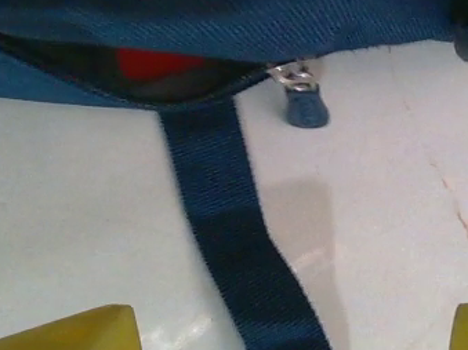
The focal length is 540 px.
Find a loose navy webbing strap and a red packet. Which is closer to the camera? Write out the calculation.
Loose navy webbing strap: pixel (245, 255), depth ≈ 16.5 cm
Red packet: pixel (155, 65), depth ≈ 13.8 cm
Depths: 13.8 < 16.5
Closer to the camera: red packet
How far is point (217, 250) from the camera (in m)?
0.16
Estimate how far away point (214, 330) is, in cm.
16.4
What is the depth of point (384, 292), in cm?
19.5
